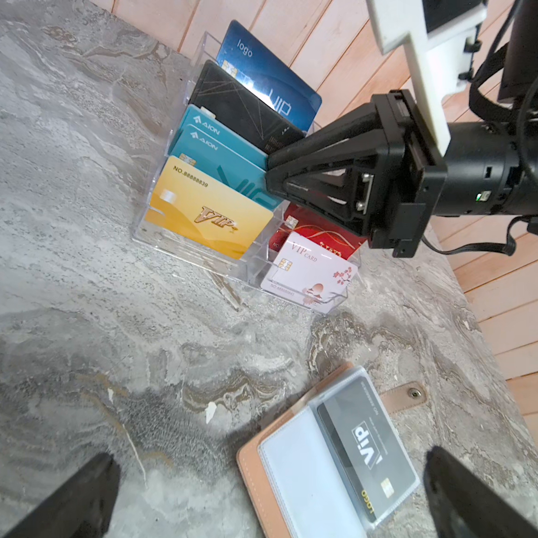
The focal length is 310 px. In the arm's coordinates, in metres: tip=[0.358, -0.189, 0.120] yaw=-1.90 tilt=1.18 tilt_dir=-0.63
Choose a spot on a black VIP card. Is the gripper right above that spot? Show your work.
Black VIP card: pixel (220, 95)
Spot straight below the gripper: (144, 495)
Error right in the picture ≈ -0.028 m (measured in the arm's xy plane; from this camera angle, the point appears right of the landing spot)
Error up in the picture ≈ 0.197 m
Picture right, in the arm's axes = (cos(yaw), sin(yaw)) = (cos(-1.90), sin(-1.90)) = (-0.323, -0.946)
Picture up, in the arm's axes = (-sin(yaw), cos(yaw)) = (0.946, -0.323)
Move = error right × picture right + error up × picture up = -0.028 × (-0.323, -0.946) + 0.197 × (0.946, -0.323) = (0.195, -0.037) m
Target = tip + move = (0.358, -0.189) + (0.195, -0.037) = (0.553, -0.226) m
Length of the move = √(0.195² + (-0.037)²) = 0.198 m
Lined up (within 0.02 m)? 0.198 ≥ 0.02, so no
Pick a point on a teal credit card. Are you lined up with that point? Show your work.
Teal credit card: pixel (199, 147)
Spot straight below the gripper: (144, 495)
Error right in the picture ≈ -0.029 m (measured in the arm's xy plane; from this camera angle, the point appears right of the landing spot)
Error up in the picture ≈ 0.174 m
Picture right, in the arm's axes = (cos(yaw), sin(yaw)) = (cos(-1.90), sin(-1.90)) = (-0.323, -0.946)
Picture up, in the arm's axes = (-sin(yaw), cos(yaw)) = (0.946, -0.323)
Move = error right × picture right + error up × picture up = -0.029 × (-0.323, -0.946) + 0.174 × (0.946, -0.323) = (0.174, -0.029) m
Target = tip + move = (0.358, -0.189) + (0.174, -0.029) = (0.532, -0.218) m
Length of the move = √(0.174² + (-0.029)²) = 0.176 m
Lined up (within 0.02 m)? 0.176 ≥ 0.02, so no
